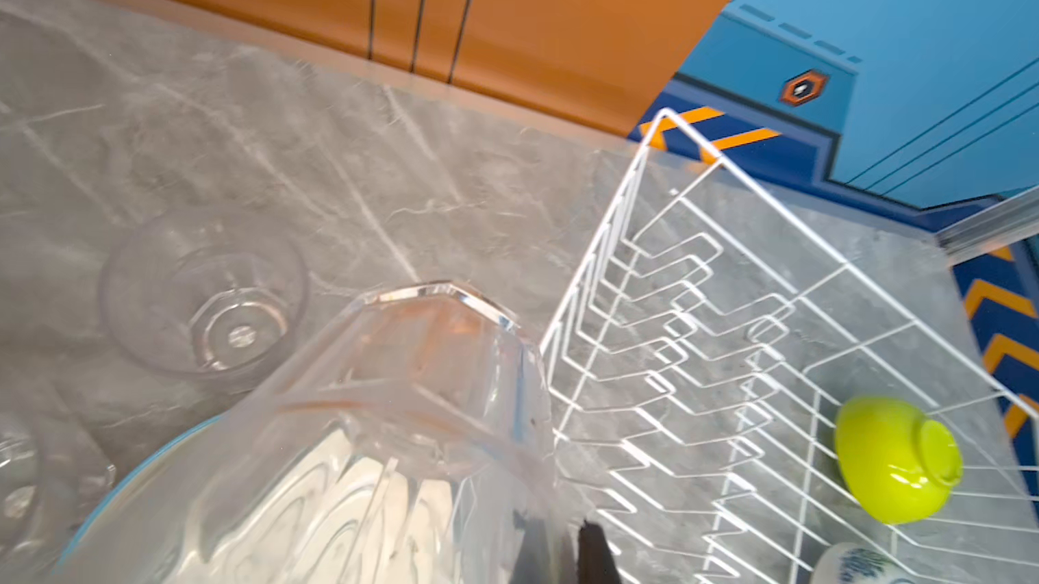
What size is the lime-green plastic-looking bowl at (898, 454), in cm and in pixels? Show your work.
Actual size ≈ 9.6 cm
Opposite edges: (861, 505), (921, 411)
Apparent size = √((921 − 861)² + (505 − 411)²) = 112 px
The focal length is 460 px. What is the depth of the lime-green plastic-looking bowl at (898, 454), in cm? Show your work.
Distance from the camera = focal length × actual size ÷ apparent size = 460 × 9.6 ÷ 112 = 39.4 cm
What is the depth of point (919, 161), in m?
0.58
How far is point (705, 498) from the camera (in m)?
0.39
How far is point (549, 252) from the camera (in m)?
0.41
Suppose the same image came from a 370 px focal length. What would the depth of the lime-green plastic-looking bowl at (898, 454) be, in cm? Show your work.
Distance from the camera = focal length × actual size ÷ apparent size = 370 × 9.6 ÷ 112 = 31.7 cm
